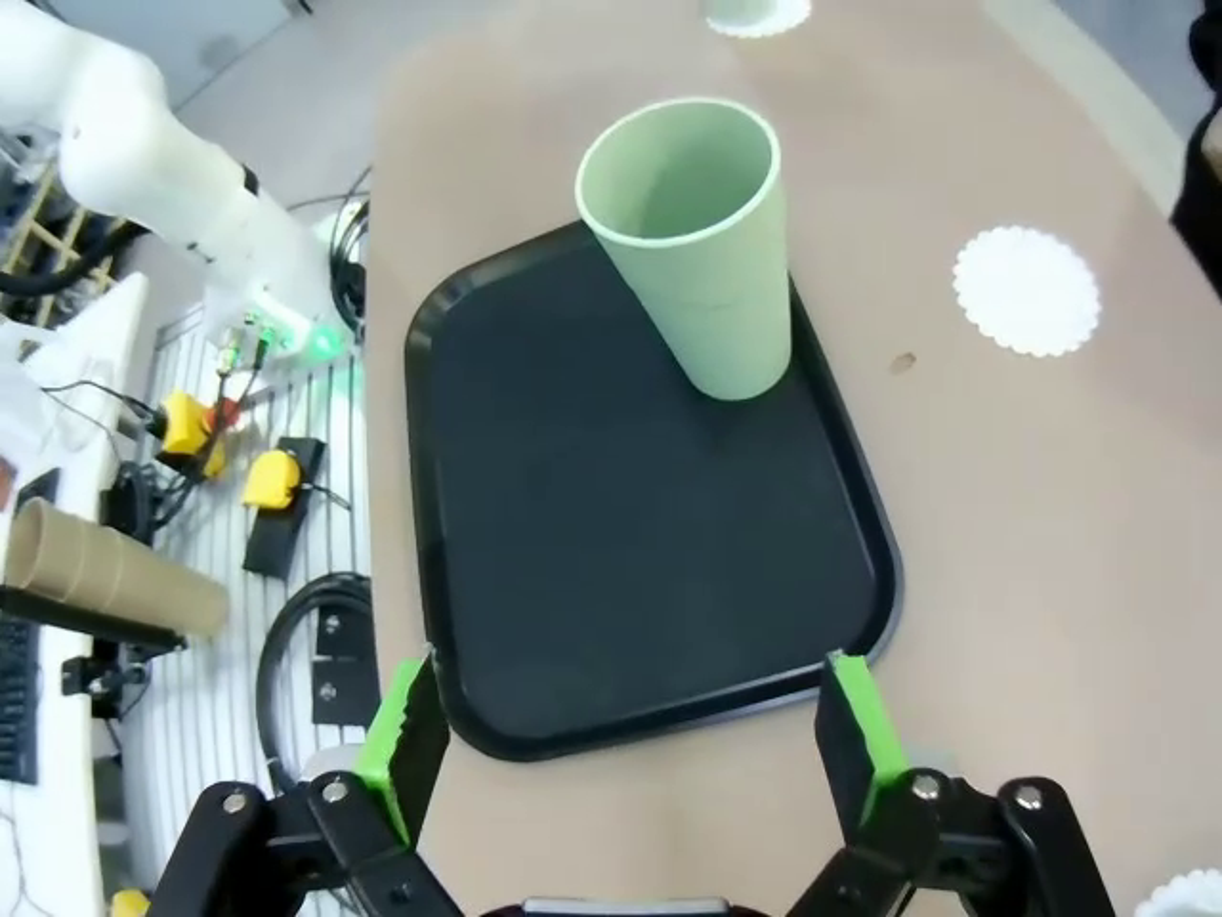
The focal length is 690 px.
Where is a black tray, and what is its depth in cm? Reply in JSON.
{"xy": [652, 553], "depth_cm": 37.8}
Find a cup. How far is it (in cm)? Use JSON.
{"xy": [680, 199], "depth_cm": 32.5}
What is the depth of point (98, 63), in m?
0.418
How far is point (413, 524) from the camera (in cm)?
43.2
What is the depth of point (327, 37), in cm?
268.0
